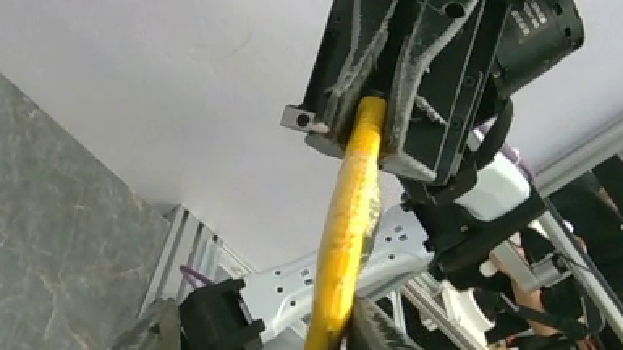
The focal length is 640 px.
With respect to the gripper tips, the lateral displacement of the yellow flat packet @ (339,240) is 1.9 cm to the right.
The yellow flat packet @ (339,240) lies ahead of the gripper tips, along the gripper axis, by 1.0 cm.
